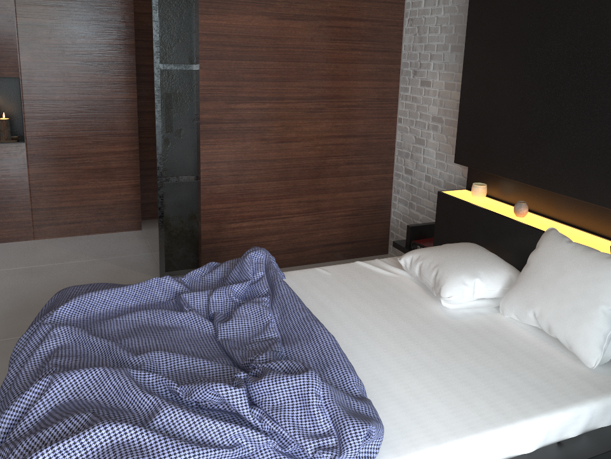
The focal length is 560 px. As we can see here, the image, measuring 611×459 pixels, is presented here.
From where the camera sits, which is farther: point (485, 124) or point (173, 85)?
point (173, 85)

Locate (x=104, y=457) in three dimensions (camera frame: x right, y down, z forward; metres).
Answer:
(-0.48, 0.54, 1.39)

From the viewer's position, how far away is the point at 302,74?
3799 mm

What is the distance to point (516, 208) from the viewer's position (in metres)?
2.86

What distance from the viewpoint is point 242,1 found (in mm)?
3496

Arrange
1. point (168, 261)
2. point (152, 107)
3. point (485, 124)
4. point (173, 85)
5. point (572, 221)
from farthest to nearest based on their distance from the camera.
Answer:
point (152, 107)
point (168, 261)
point (173, 85)
point (485, 124)
point (572, 221)

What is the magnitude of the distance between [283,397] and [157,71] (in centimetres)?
254

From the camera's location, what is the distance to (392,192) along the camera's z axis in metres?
4.38

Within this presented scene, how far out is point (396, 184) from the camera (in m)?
4.32

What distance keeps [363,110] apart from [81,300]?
2531mm

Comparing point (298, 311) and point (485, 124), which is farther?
point (485, 124)

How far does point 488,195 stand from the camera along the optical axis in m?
3.29

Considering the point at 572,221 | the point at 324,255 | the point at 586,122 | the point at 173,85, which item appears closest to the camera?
the point at 586,122

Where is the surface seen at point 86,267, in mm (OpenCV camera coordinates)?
(-1573, 272, 4082)

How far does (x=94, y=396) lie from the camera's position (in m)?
1.65

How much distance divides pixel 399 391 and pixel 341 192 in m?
2.38

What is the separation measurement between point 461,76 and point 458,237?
3.45ft

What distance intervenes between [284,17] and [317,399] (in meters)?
2.77

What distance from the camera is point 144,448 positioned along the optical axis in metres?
1.41

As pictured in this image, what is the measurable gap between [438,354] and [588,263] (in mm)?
705

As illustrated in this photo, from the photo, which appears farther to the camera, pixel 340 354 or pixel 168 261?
pixel 168 261

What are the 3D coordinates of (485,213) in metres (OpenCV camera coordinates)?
(0.97, -0.09, 3.00)

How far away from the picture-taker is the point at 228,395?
5.23ft
